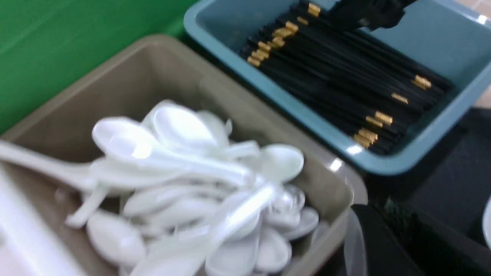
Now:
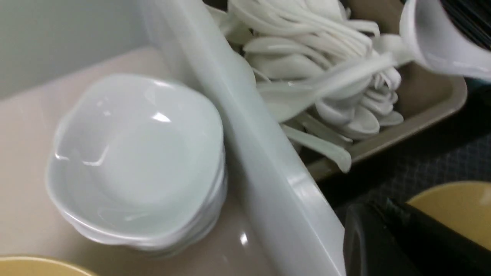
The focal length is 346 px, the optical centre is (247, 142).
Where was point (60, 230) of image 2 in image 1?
out of view
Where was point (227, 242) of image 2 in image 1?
out of view
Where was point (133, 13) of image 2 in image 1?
out of view
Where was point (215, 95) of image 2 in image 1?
out of view
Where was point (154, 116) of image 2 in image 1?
out of view
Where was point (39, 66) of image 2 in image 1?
out of view
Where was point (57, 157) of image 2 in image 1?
out of view
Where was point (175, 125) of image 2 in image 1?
out of view
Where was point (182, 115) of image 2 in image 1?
out of view
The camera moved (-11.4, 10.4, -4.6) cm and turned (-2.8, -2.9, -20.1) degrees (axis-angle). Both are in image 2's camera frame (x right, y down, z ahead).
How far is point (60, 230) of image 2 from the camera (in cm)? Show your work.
Same point in image 1: out of view, so can't triangulate
Depth ~ 35.2 cm
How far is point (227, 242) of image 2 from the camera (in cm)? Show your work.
Same point in image 1: out of view, so can't triangulate
Depth ~ 35.5 cm
